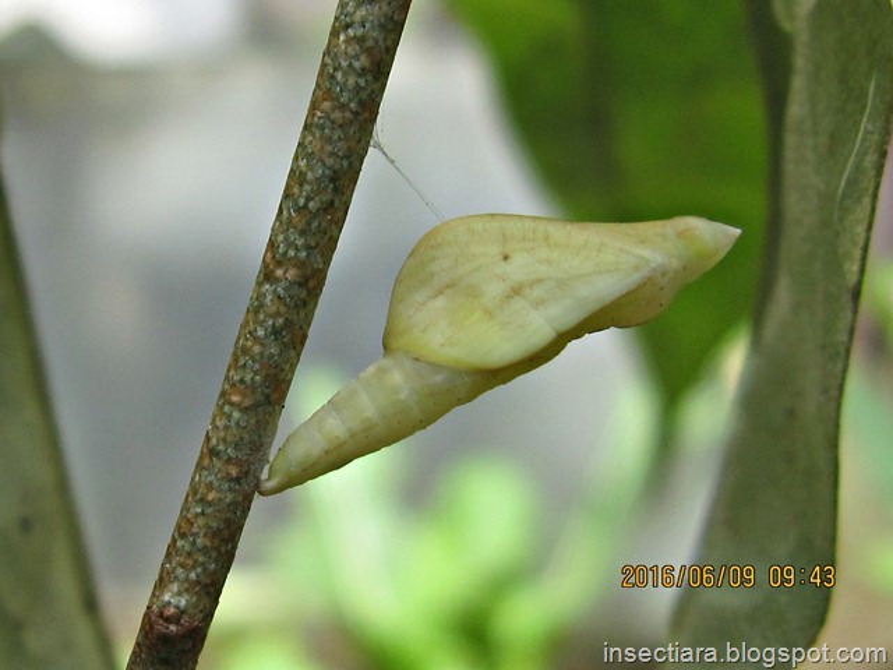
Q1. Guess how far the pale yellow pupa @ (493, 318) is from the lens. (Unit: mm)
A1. 83 mm

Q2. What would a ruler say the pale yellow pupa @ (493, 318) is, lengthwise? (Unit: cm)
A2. 2.6 cm

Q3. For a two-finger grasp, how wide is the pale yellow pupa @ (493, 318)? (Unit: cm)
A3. 0.9 cm

